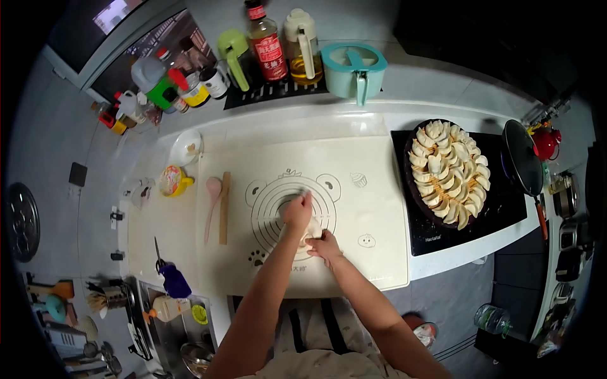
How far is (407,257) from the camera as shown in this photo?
52.2 centimetres

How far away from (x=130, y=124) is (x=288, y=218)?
2.830ft

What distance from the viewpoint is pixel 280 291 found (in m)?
0.35

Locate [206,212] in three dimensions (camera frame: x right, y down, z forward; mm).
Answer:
(-342, 74, 622)

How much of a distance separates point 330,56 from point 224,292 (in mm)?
744

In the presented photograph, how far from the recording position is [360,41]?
359 mm

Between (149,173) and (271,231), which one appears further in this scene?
(149,173)

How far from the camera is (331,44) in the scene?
35.4 centimetres

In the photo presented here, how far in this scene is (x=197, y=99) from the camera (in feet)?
1.73

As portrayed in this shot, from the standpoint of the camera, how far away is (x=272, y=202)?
614 mm

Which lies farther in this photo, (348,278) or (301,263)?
(301,263)

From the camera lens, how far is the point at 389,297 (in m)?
1.25

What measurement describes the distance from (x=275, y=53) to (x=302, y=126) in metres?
0.34

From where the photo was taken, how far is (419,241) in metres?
0.53

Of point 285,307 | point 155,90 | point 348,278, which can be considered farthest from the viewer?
point 285,307

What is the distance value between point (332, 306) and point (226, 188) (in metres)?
0.54

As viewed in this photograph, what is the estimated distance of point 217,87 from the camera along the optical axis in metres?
0.51

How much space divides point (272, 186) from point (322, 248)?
0.871 ft

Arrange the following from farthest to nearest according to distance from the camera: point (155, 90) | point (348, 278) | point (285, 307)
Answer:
point (285, 307), point (155, 90), point (348, 278)

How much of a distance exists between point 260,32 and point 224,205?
0.52m

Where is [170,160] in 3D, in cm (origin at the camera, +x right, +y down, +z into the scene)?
(-55.9, -12.8, 67.2)

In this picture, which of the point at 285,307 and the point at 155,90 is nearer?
the point at 155,90

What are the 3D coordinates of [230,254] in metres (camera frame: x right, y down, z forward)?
(-0.243, 0.211, 0.589)
